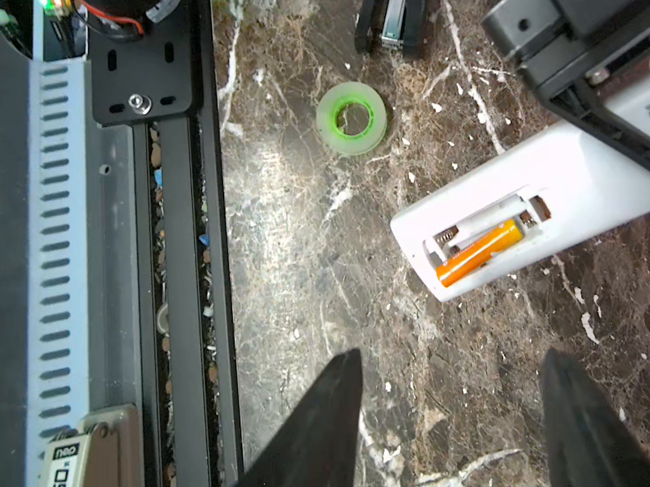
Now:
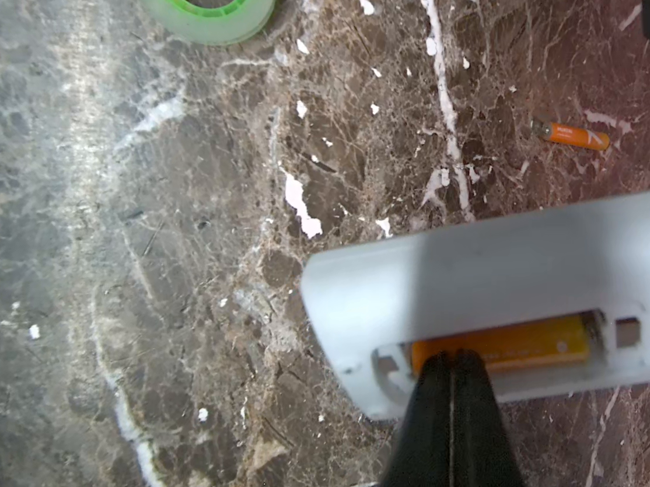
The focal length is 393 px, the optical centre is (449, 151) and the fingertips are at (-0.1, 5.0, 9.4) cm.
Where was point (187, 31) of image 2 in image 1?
[347, 150]
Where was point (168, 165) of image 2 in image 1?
[348, 226]
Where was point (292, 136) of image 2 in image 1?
[409, 194]
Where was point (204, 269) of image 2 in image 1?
[374, 286]
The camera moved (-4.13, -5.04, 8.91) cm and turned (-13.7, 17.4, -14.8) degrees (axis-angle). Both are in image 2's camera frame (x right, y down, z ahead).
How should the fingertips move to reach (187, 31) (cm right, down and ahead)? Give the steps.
Match in image 1: (347, 150)
Lens distortion: small, but non-square pixels can throw off triangulation
Depth ≈ 15.4 cm
Right of the camera ≈ -10.3 cm
Down from the camera ≈ -4.4 cm
From the fingertips = (right, down, depth) - fingertips = (-10.3, -4.4, 15.4) - (-0.1, 5.0, 9.4) = (-10.2, -9.4, 6.0) cm
If I closed now, would that point be between the fingertips? no
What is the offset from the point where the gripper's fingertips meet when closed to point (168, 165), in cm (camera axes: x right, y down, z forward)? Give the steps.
Match in image 1: (348, 226)
Lens distortion: small, but non-square pixels can throw off triangulation
Depth ≈ 16.4 cm
Right of the camera = (x - centre x) * depth / focal length = (168 - 449) * 16.4 / 393 = -11.7 cm
Down from the camera = (y - centre y) * depth / focal length = (165 - 151) * 16.4 / 393 = 0.6 cm
From the fingertips = (right, down, depth) - fingertips = (-11.7, 0.6, 16.4) - (-0.1, 5.0, 9.4) = (-11.6, -4.4, 7.0) cm
If I closed now, would that point be between the fingertips? no
